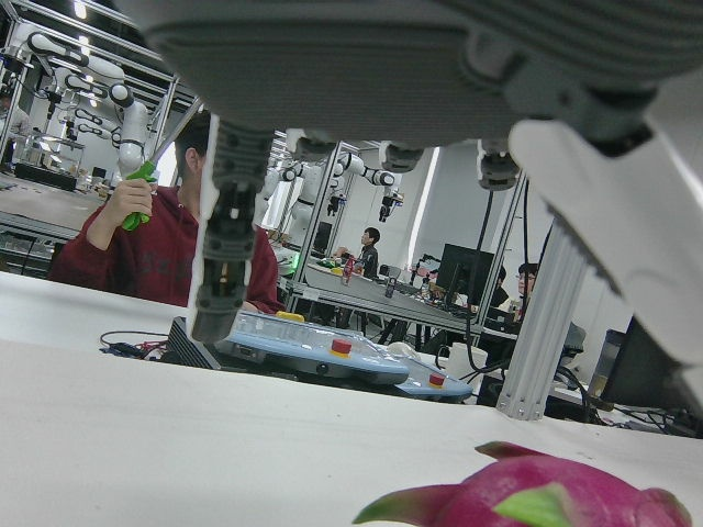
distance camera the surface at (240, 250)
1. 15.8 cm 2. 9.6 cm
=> 1
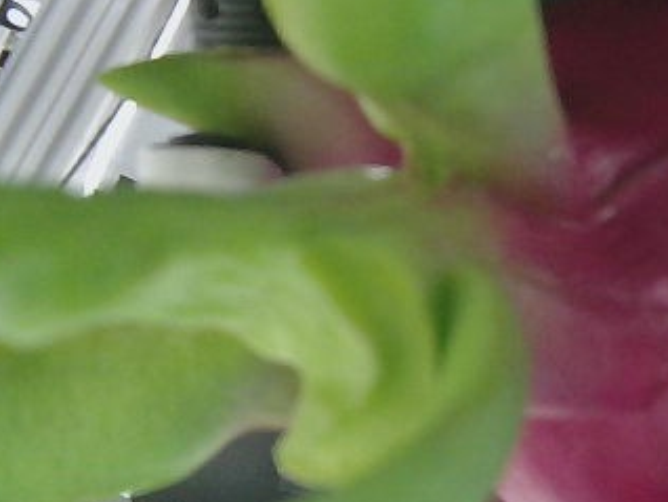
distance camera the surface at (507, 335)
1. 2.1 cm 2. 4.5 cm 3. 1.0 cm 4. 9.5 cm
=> 4
